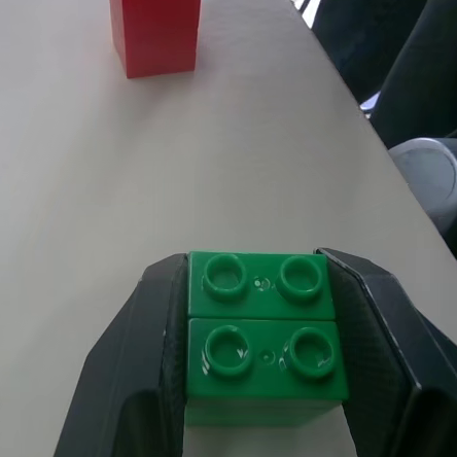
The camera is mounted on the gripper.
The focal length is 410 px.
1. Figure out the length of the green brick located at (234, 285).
close to 3.1 centimeters
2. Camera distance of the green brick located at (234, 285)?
I'd say 9.1 centimeters.
